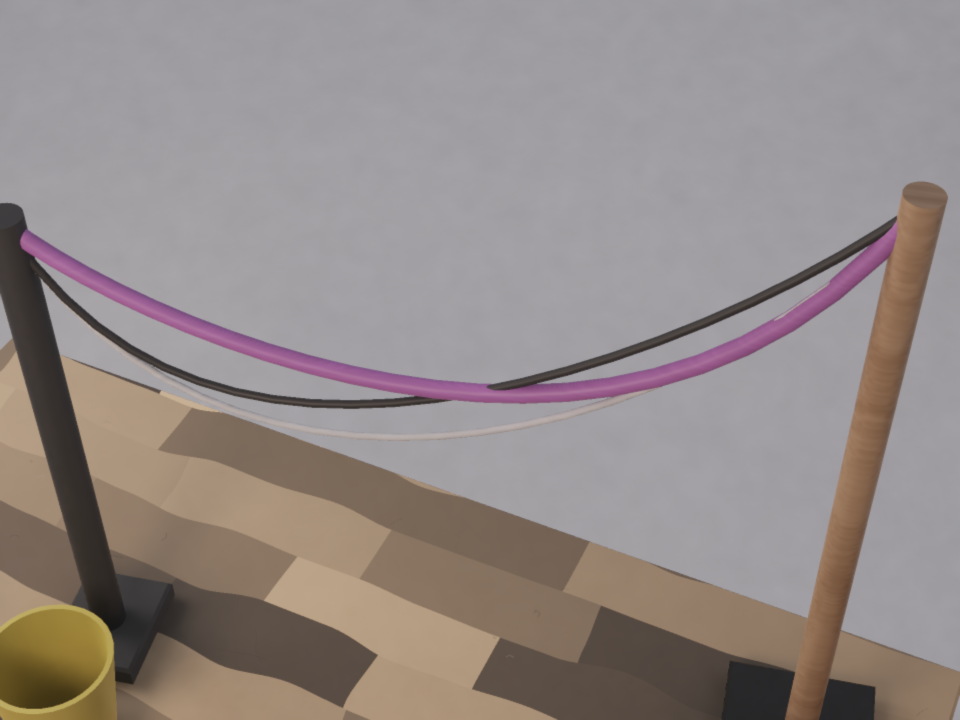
I'm trying to figure out if point (955, 68) or point (121, 674) is closer to the camera. Which?
A. point (955, 68) B. point (121, 674)
Answer:
B
Can you see whether point (395, 261) or point (61, 525) is farther from the camera?
A. point (61, 525) B. point (395, 261)
Answer:
B
distance from camera to point (99, 555)?
A. 3.1 ft B. 6.2 ft
Answer:
A
Would you say point (33, 127) lies more than 4 ft from where the camera is?
A. Yes B. No
Answer:
A
Tell me the distance from the viewpoint to point (499, 122).
A. 8.9 ft B. 5.1 ft
Answer:
A
